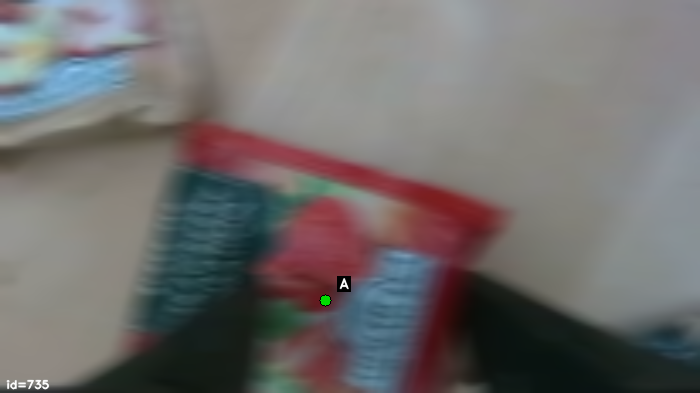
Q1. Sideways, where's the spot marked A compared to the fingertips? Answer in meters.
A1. Left: 0.008m

